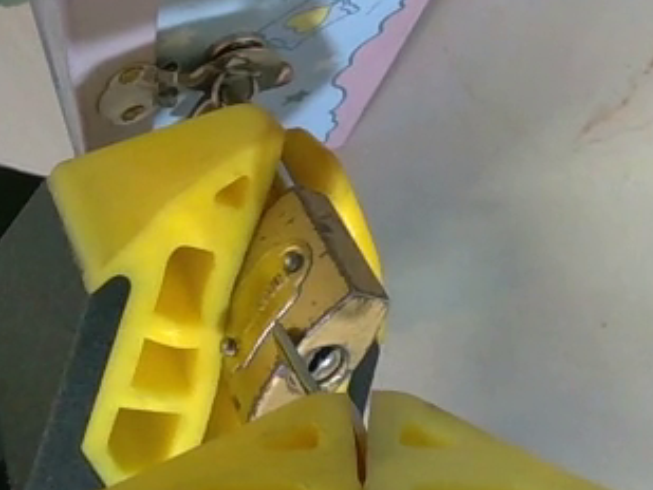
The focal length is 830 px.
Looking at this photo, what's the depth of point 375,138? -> 0.223 meters
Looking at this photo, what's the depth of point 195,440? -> 0.131 meters
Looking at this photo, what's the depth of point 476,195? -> 0.181 meters
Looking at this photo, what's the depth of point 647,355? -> 0.143 meters
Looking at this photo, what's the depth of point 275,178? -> 0.131 meters
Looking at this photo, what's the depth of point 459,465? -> 0.077 meters
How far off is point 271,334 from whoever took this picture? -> 0.129 meters
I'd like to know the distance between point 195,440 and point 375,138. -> 0.114 meters
